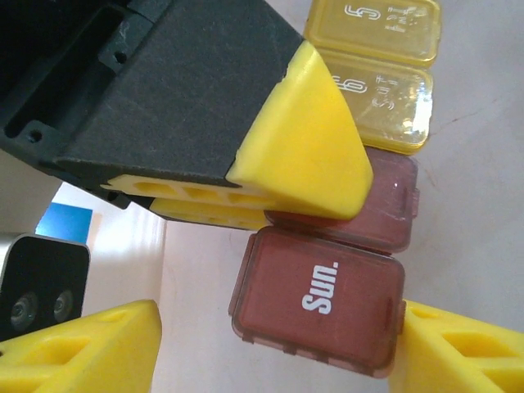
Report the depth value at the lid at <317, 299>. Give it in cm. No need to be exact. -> 8 cm
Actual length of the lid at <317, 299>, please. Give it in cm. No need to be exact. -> 4 cm
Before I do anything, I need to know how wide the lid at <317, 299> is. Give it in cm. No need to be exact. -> 3 cm
